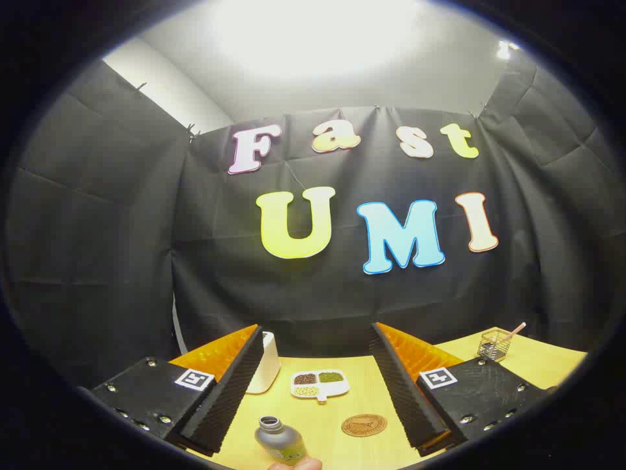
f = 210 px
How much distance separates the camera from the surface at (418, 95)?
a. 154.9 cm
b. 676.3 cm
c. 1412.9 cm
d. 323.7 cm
a.
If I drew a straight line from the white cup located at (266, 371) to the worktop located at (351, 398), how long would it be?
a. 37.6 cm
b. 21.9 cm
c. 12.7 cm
b.
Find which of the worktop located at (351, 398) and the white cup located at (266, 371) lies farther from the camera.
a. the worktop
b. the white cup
b.
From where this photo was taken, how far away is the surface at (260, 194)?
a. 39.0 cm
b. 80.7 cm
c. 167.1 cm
b.
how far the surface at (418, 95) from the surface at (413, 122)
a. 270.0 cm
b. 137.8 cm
b.
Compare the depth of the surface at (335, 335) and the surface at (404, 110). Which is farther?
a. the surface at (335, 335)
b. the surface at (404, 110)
b.
